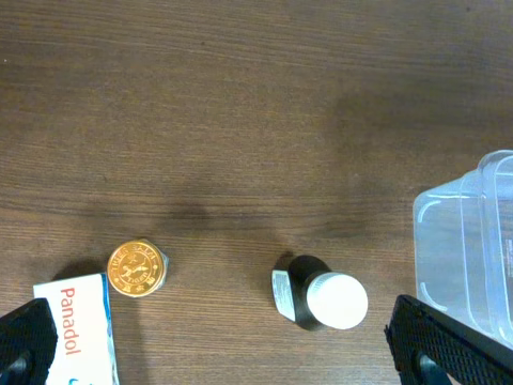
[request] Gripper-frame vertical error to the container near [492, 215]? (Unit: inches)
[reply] Go 1.5 inches down.
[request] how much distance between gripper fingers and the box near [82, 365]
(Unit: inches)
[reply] 8.0 inches.
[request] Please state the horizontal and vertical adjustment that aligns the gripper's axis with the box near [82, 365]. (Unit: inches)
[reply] It's 4.0 inches left and 5.8 inches down in the gripper's frame.
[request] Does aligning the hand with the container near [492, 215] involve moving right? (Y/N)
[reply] Y
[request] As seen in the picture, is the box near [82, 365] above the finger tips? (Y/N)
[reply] N.
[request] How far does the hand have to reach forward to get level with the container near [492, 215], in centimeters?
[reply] It's 12.4 centimeters.
